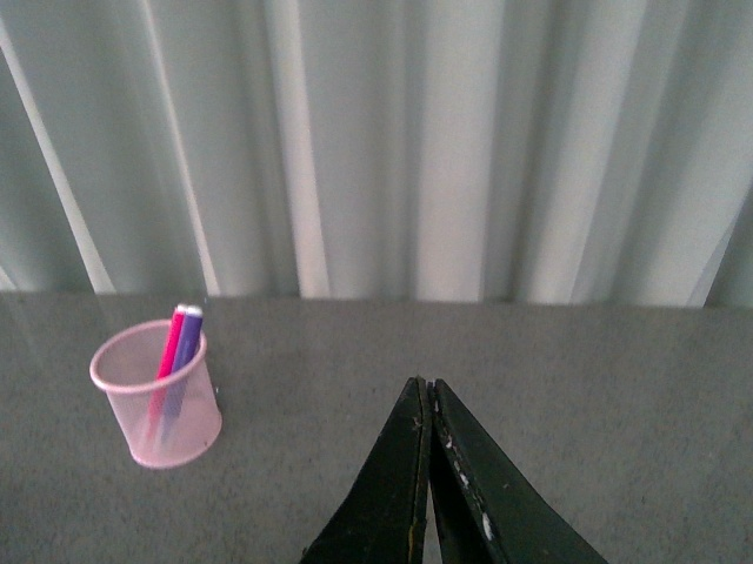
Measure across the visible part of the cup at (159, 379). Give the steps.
True span ≈ 13.1 cm
Edge pixels: (133, 327), (198, 456)
Span in pixels = √((198 - 133)² + (456 - 327)²) = 144 px
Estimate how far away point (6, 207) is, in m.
0.620
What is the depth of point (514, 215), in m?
0.613
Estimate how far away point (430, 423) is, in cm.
8.4
